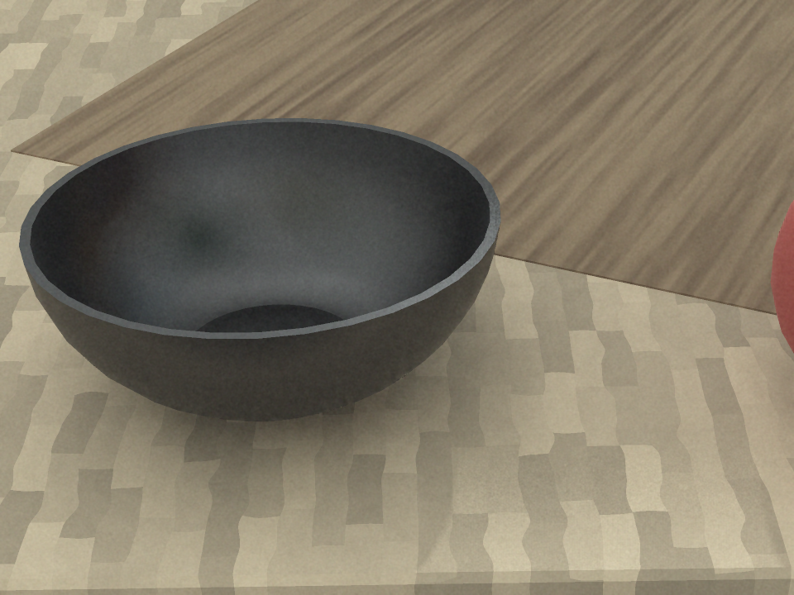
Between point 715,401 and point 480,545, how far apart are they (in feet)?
0.306

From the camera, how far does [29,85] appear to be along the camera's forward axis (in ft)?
2.207

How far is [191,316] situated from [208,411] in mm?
74

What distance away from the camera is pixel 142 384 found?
1.382ft

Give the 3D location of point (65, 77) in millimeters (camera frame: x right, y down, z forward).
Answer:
(-140, -93, 680)

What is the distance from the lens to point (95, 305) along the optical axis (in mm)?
475

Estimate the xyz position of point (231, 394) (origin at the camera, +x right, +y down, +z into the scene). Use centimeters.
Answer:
(-4.2, 2.5, 41.3)

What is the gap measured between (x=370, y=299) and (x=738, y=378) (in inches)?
4.49

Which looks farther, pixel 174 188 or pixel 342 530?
pixel 174 188

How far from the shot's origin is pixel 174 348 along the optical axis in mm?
402

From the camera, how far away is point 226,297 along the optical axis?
1.653 feet

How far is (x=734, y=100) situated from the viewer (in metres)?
0.638

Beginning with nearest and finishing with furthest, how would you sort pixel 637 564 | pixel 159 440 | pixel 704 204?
pixel 637 564, pixel 159 440, pixel 704 204

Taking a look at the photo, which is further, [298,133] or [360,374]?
[298,133]

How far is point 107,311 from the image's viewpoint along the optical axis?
1.568 feet

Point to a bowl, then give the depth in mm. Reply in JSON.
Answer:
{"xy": [262, 262], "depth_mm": 513}

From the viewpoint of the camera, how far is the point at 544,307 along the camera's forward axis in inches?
19.84

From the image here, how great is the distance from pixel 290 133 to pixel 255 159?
0.047 feet
